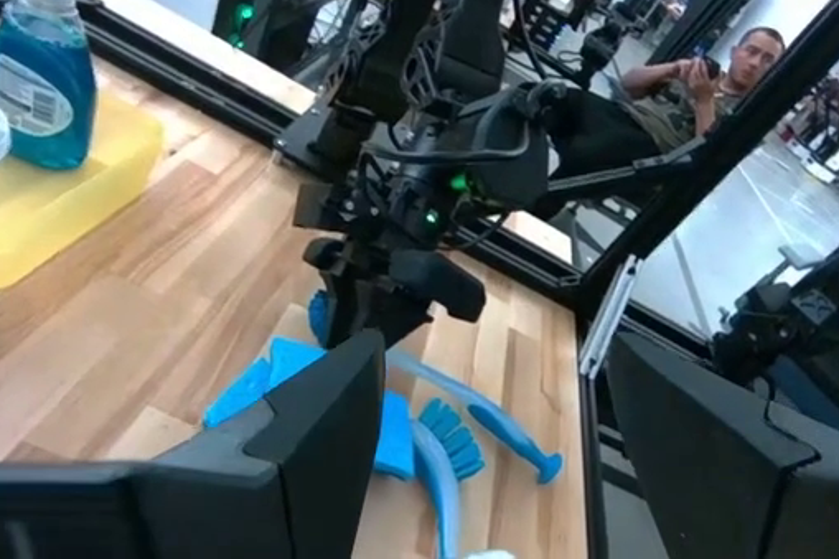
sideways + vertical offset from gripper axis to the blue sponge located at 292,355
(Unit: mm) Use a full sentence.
In the gripper's own frame, pointing the fingers straight at the blue sponge located at 292,355 calls for a shift of 130 mm to the left and 135 mm down.
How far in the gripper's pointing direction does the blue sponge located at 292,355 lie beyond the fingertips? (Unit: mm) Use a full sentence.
Along where the gripper points, the separation between its tips and the blue sponge located at 292,355 is 242 mm.
